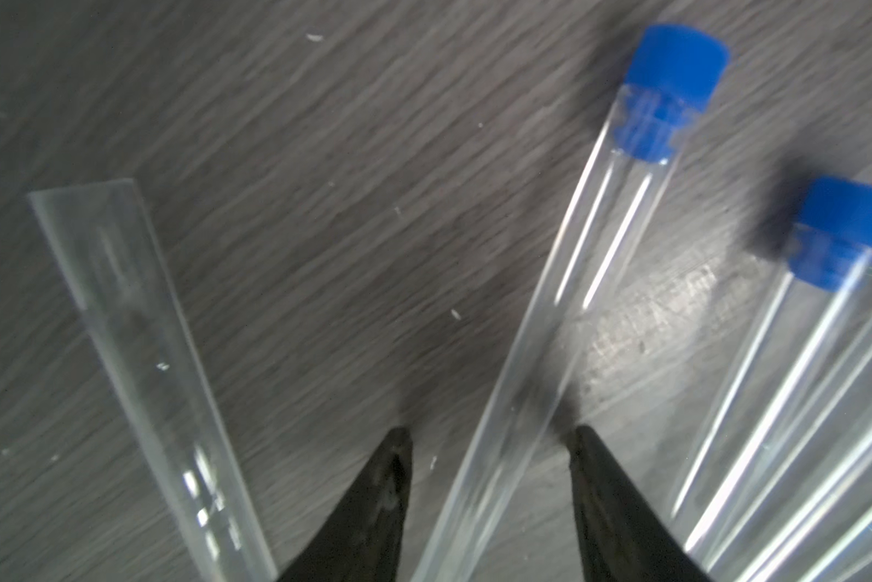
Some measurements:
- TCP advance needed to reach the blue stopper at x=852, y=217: 0.005 meters
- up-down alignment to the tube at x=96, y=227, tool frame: 0.054 meters up
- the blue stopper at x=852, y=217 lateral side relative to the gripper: right
